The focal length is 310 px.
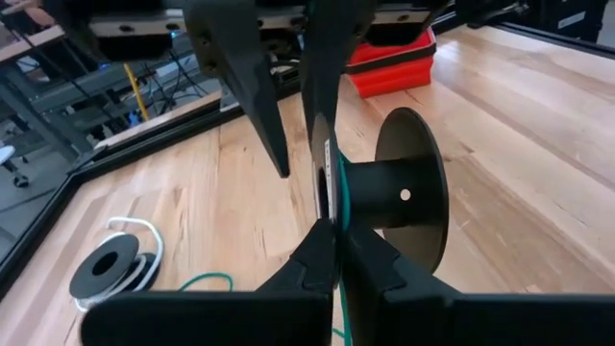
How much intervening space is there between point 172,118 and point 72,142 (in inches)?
83.78

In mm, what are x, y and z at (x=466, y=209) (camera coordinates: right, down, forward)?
(123, 26, 244)

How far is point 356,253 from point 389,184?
0.155ft

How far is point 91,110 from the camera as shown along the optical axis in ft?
7.34

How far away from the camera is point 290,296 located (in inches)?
1.37

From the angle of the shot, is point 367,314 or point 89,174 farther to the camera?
point 89,174

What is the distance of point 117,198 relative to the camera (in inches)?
17.86

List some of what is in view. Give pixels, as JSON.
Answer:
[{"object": "teal cord", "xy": [346, 198]}]

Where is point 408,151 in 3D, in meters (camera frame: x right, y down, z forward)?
(0.040, -0.010, 0.125)

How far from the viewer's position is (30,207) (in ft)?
8.03

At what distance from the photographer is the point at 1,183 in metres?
3.01

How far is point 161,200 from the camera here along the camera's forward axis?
408mm

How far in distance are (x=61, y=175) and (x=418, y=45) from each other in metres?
3.27

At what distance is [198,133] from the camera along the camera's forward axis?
0.53 metres

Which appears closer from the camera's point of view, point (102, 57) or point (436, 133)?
point (102, 57)

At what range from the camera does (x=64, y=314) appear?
0.30m

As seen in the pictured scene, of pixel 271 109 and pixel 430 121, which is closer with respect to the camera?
pixel 271 109

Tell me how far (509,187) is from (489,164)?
3.2cm
